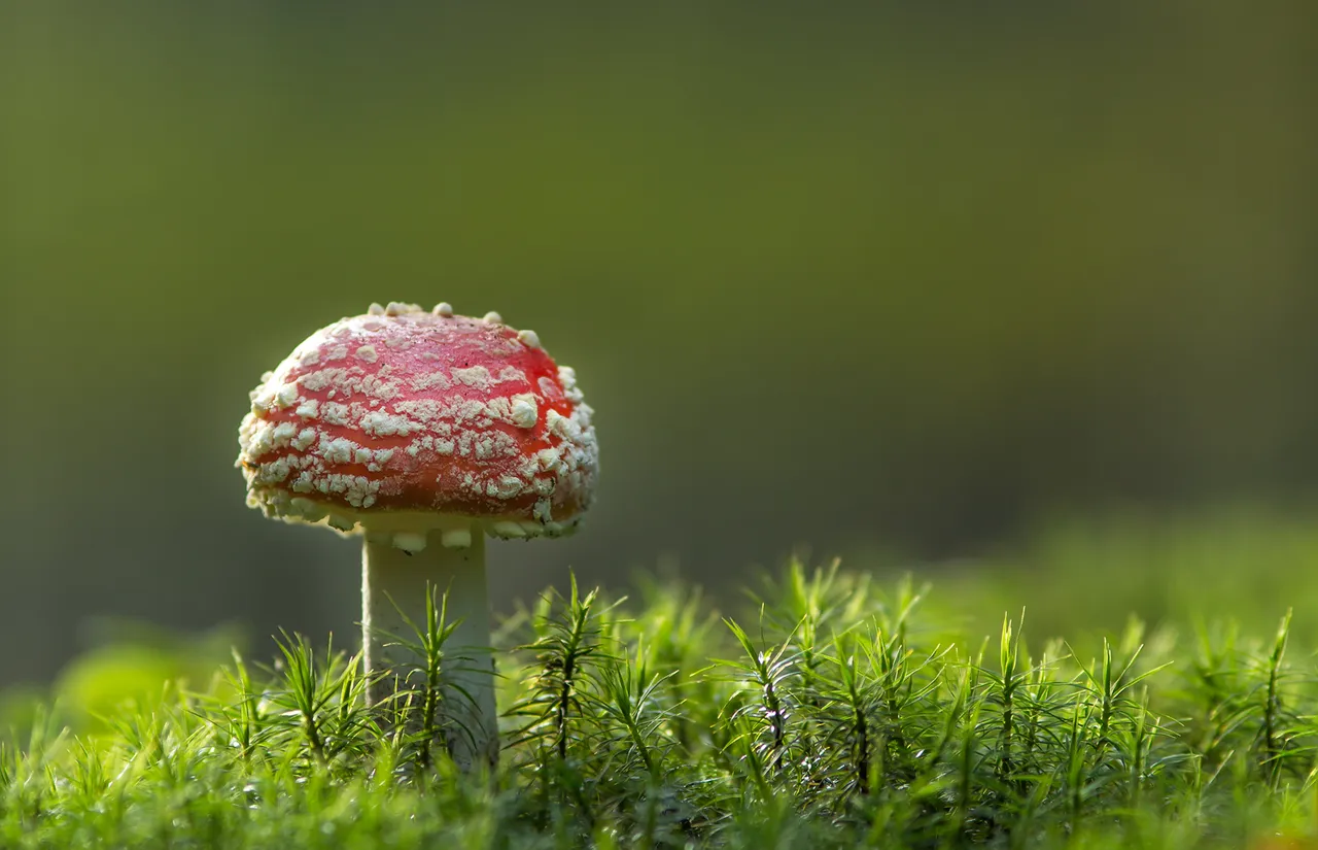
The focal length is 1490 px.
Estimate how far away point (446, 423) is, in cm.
24.2
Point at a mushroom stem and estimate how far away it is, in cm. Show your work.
Position in the image: (461, 647)
Edge pixels: (387, 537), (488, 766)
Span in pixels = √((488 − 387)² + (766 − 537)²) = 250 px
Physical span ≈ 4.4 cm
Distance = focal length × physical span / span in pixels = 1490 × 4.4 / 250 = 26.2 cm
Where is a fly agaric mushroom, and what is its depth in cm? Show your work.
Position in the image: (423, 473)
Edge pixels: (384, 307), (490, 761)
Span in pixels = √((490 − 384)² + (761 − 307)²) = 466 px
Physical span ≈ 7.8 cm
Distance = focal length × physical span / span in pixels = 1490 × 7.8 / 466 = 24.9 cm
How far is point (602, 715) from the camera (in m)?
0.248
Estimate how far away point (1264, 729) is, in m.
0.255
